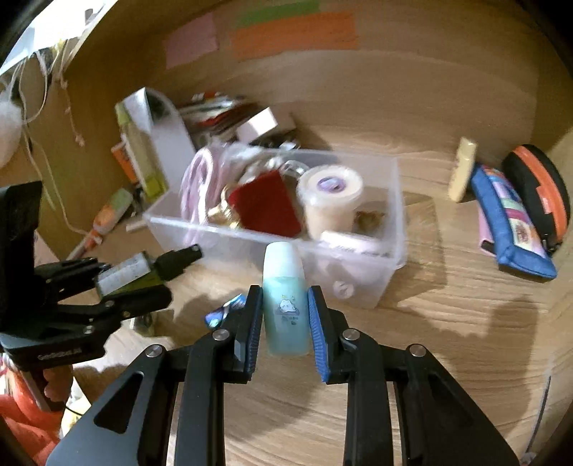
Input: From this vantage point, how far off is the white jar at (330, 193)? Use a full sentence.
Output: The z-distance from the camera to the white jar at (330, 193) is 207 millimetres.
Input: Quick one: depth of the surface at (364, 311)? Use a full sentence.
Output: The range from the camera to the surface at (364, 311) is 184 millimetres.
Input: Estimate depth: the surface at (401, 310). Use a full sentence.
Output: The surface at (401, 310) appears at a camera distance of 176 millimetres.
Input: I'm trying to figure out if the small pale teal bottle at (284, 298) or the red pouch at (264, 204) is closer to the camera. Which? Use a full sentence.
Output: In the comparison between the small pale teal bottle at (284, 298) and the red pouch at (264, 204), the closer to the camera is the small pale teal bottle.
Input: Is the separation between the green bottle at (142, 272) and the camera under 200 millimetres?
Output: Yes
